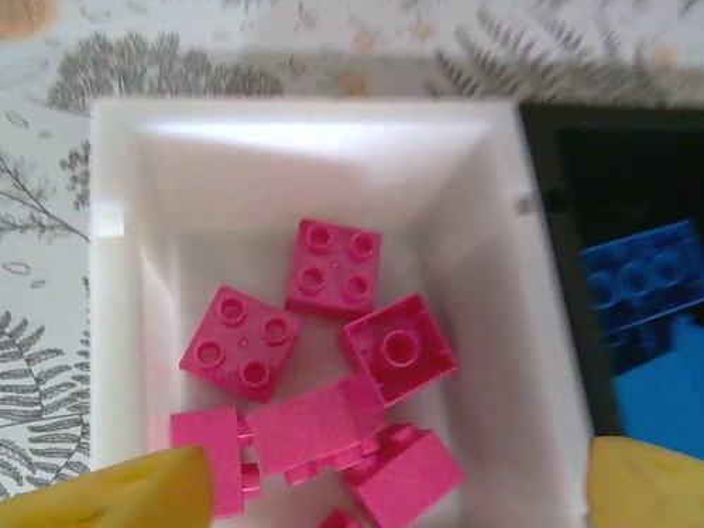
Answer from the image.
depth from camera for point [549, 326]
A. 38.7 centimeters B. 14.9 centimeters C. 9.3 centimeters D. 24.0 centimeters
B

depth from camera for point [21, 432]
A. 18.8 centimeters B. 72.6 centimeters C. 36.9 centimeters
A

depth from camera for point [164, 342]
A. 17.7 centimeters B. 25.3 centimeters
A

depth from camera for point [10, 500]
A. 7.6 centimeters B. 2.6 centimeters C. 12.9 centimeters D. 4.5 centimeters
A

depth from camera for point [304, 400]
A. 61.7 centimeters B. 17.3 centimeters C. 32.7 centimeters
B

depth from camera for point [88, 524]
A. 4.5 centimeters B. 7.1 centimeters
B

